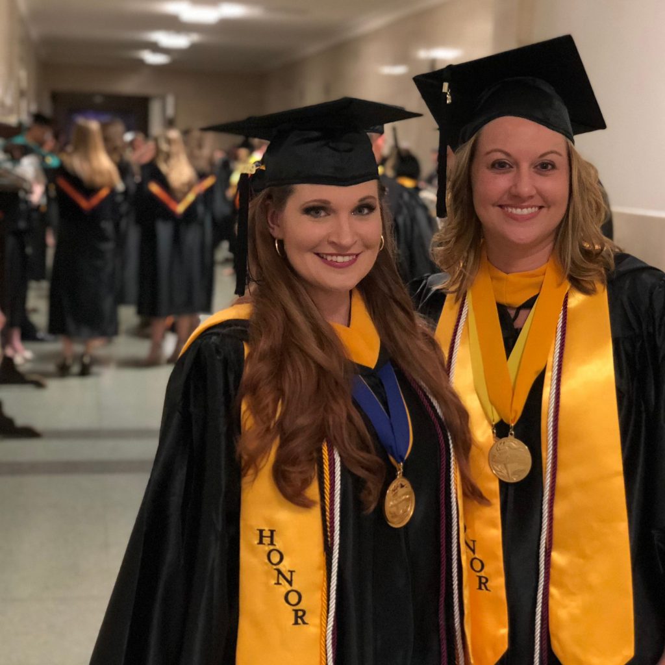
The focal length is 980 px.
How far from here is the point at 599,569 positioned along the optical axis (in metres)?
2.02

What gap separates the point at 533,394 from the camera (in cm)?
208

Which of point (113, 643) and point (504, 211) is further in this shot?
point (504, 211)

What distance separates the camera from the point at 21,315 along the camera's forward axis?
26.6ft

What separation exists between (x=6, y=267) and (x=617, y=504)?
501cm

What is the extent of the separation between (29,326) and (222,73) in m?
17.4

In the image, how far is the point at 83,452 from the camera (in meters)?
5.78

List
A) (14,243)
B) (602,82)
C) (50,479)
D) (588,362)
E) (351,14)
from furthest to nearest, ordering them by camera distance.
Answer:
(351,14) > (14,243) > (50,479) > (602,82) > (588,362)

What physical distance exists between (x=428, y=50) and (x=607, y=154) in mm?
7908

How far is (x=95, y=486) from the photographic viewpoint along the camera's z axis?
5207 millimetres

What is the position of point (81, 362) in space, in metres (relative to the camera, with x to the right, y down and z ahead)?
(-2.02, 0.24, 7.90)

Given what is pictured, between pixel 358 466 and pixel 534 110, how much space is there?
92 cm

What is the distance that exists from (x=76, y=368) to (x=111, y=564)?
4.17m

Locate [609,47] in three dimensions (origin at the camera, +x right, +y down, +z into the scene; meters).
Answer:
(1.20, -1.24, 4.27)

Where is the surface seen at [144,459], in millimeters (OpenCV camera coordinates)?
(-1086, 733, 5680)

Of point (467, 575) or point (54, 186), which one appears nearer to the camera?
point (467, 575)

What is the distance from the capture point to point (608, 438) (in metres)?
2.03

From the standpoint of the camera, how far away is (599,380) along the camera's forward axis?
2.06 m

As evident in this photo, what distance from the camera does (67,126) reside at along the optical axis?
2852 centimetres

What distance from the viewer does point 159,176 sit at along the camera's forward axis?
320 inches

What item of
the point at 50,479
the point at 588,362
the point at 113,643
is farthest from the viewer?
the point at 50,479

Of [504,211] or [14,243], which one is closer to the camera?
[504,211]

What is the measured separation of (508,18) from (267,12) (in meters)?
6.49
